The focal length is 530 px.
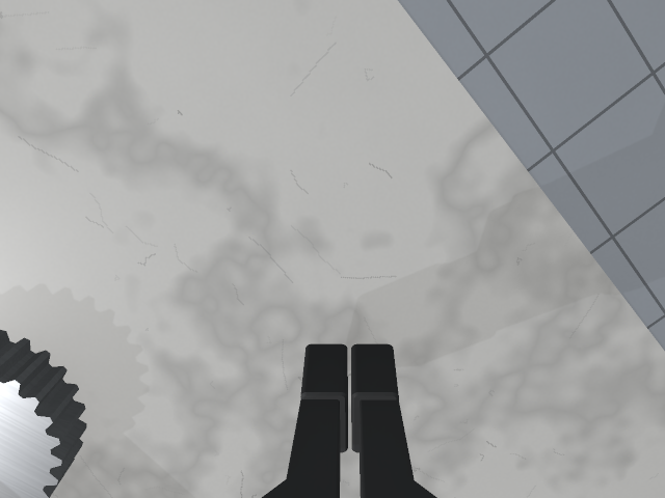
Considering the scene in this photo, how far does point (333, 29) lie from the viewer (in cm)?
10.8

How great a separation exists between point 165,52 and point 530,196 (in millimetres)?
84

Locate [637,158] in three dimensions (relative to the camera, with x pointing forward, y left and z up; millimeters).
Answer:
(118, -68, 20)

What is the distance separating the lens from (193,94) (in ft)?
0.361

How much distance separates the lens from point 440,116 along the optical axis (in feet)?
0.372

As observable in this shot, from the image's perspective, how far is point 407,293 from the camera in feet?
0.408

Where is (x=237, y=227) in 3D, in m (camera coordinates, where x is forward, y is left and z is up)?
(0.118, 0.021, 0.005)

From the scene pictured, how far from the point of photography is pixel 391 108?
11.2cm

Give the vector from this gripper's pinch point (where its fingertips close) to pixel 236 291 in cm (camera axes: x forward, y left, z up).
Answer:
(0.2, 2.6, 1.8)

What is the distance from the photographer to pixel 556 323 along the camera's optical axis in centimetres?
12.8

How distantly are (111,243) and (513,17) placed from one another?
99 millimetres

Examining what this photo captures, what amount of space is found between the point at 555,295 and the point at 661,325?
0.095 ft

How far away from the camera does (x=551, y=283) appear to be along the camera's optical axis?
125 millimetres

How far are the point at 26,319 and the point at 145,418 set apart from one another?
0.037 meters

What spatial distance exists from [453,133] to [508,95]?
1.4 centimetres

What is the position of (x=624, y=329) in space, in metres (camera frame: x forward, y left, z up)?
(0.129, -0.071, -0.020)

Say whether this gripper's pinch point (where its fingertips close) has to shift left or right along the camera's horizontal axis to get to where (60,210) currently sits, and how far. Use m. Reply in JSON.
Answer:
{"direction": "left", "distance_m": 0.063}

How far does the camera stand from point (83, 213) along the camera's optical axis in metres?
0.116

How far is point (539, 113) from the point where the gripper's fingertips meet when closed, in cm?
7.1

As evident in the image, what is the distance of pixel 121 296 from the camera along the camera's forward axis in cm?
12.2
